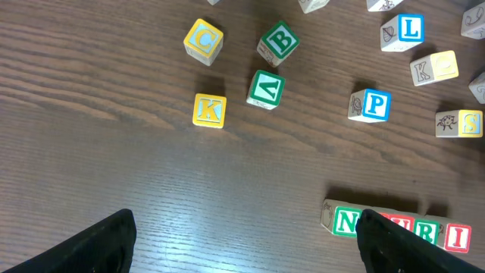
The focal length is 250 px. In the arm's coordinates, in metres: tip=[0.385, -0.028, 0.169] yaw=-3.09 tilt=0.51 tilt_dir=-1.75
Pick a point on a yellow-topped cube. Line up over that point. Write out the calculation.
Yellow-topped cube: at (209, 105)
Going straight down, the gripper lands at: (222, 174)
Error right in the picture ~ -0.014 m
Error up in the picture ~ 0.070 m
Picture right, in the arm's axes = (cos(yaw), sin(yaw)) = (cos(-3.09), sin(-3.09)) = (-0.999, -0.052)
Picture up, in the arm's axes = (-sin(yaw), cos(yaw)) = (0.052, -0.999)
Move = error right * picture right + error up * picture up = -0.014 * (-0.999, -0.052) + 0.070 * (0.052, -0.999) = (0.018, -0.069) m
Target = tip + move = (0.385, -0.028) + (0.018, -0.069) = (0.403, -0.097) m
Distance to move = sqrt(0.018**2 + (-0.069)**2) = 0.071 m
Lined up already (within 0.02 m)? 0.071 >= 0.02, so no
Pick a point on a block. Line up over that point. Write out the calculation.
Block: at (278, 44)
Going straight down, the gripper lands at: (222, 174)
Error right in the picture ~ 0.054 m
Error up in the picture ~ 0.133 m
Picture right, in the arm's axes = (cos(yaw), sin(yaw)) = (cos(-3.09), sin(-3.09)) = (-0.999, -0.052)
Picture up, in the arm's axes = (-sin(yaw), cos(yaw)) = (0.052, -0.999)
Move = error right * picture right + error up * picture up = 0.054 * (-0.999, -0.052) + 0.133 * (0.052, -0.999) = (-0.047, -0.136) m
Target = tip + move = (0.385, -0.028) + (-0.047, -0.136) = (0.338, -0.164) m
Distance to move = sqrt((-0.047)**2 + (-0.136)**2) = 0.144 m
Lined up already (within 0.02 m)? 0.144 >= 0.02, so no
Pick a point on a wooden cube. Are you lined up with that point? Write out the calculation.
Wooden cube: at (435, 68)
Going straight down, the gripper lands at: (222, 174)
Error right in the picture ~ 0.229 m
Error up in the picture ~ 0.116 m
Picture right, in the arm's axes = (cos(yaw), sin(yaw)) = (cos(-3.09), sin(-3.09)) = (-0.999, -0.052)
Picture up, in the arm's axes = (-sin(yaw), cos(yaw)) = (0.052, -0.999)
Move = error right * picture right + error up * picture up = 0.229 * (-0.999, -0.052) + 0.116 * (0.052, -0.999) = (-0.223, -0.128) m
Target = tip + move = (0.385, -0.028) + (-0.223, -0.128) = (0.162, -0.156) m
Distance to move = sqrt((-0.223)**2 + (-0.128)**2) = 0.257 m
Lined up (within 0.02 m)? 0.257 >= 0.02, so no
